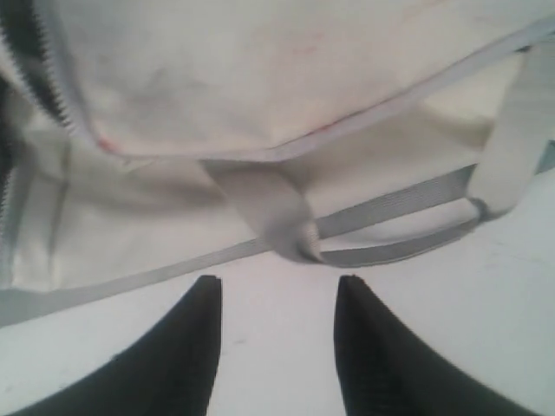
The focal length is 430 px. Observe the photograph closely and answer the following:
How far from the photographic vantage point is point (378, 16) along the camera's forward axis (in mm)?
240

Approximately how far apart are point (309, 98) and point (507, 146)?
0.570 feet

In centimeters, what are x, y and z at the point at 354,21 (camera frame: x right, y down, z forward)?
(4.3, -9.3, 23.8)

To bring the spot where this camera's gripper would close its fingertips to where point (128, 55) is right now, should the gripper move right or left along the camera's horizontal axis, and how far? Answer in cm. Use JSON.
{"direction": "left", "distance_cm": 7.2}

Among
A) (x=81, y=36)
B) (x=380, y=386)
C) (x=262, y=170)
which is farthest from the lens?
(x=262, y=170)

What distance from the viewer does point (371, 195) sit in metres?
0.31

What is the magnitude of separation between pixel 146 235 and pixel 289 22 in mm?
149

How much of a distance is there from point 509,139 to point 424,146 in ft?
0.20

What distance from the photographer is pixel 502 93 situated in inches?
12.04

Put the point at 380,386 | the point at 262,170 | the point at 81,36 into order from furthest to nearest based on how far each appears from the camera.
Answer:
the point at 262,170 → the point at 81,36 → the point at 380,386

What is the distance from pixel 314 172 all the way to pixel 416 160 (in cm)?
8.4

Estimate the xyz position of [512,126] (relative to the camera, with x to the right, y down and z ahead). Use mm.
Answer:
(172, -45, 315)

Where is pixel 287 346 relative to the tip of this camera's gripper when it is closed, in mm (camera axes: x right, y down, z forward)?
(6, 83, 194)

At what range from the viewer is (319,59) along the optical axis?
0.24m

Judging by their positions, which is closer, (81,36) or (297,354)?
(81,36)

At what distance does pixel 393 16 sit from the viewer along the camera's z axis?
0.24 metres

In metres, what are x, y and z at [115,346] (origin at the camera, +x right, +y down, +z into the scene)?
(-0.109, 0.107, 0.292)

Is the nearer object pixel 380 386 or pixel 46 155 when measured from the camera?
pixel 380 386

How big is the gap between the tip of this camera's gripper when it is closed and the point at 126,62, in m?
0.14

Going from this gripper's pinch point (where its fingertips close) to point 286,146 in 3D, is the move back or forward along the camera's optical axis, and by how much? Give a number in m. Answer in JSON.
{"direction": "forward", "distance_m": 0.130}

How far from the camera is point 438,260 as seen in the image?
343mm

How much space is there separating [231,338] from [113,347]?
80mm

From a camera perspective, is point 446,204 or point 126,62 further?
point 446,204

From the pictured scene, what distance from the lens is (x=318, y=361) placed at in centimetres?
31.6

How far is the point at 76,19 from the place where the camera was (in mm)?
193

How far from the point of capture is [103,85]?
8.15 inches

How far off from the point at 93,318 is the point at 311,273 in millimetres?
156
